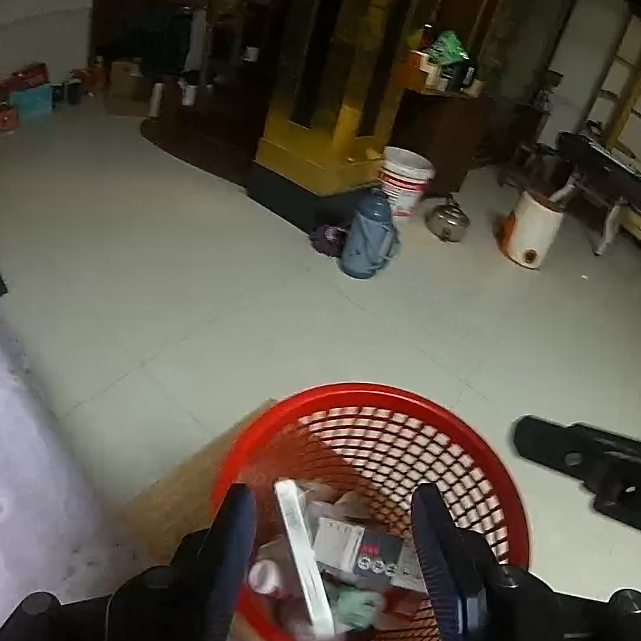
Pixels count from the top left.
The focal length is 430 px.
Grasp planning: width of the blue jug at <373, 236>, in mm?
211mm

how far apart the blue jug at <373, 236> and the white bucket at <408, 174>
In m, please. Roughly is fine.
0.65m

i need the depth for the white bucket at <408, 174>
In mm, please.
1962mm

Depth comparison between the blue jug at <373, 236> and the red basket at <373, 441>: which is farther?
the blue jug

